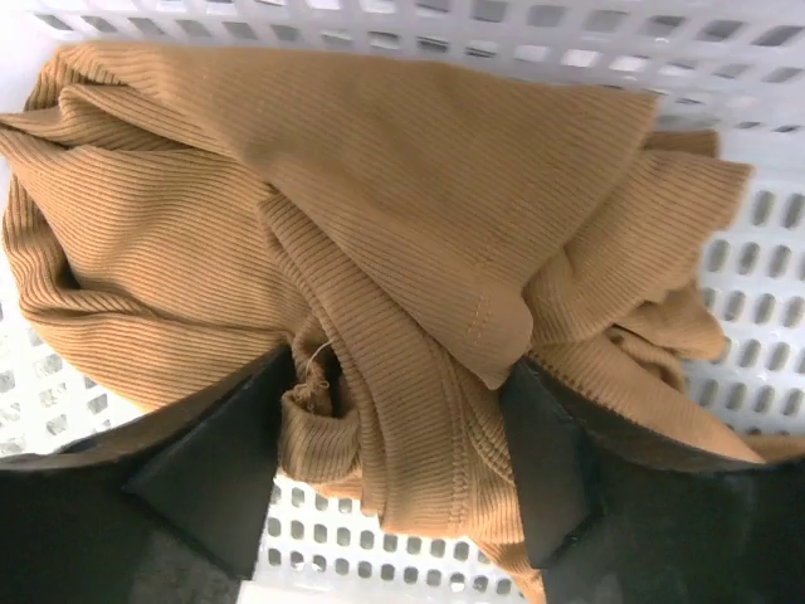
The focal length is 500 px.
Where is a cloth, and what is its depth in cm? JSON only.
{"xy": [425, 225], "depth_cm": 11.3}
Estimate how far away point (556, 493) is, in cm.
9.1
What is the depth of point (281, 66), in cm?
10.1
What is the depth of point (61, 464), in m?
0.06
